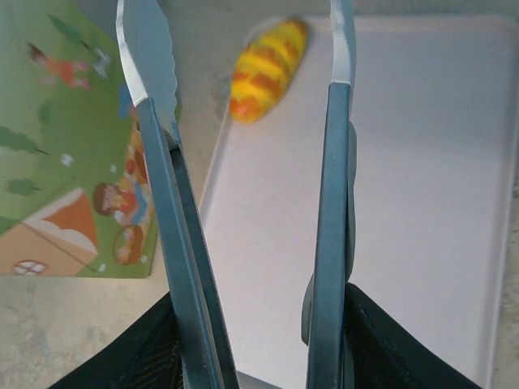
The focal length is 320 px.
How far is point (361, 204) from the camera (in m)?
0.295
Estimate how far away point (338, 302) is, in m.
0.078
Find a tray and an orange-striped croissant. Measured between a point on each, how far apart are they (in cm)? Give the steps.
Tray: pixel (435, 117), depth: about 29.3 cm
Orange-striped croissant: pixel (265, 68), depth: about 31.9 cm
Offset across the image: about 16.6 cm
Depth offset = 31.9 - 29.3 = 2.6 cm
Straight-line distance = sqrt(offset across the image^2 + depth offset^2) = sqrt(16.6^2 + 2.6^2) = 16.8 cm
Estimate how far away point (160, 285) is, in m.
0.340
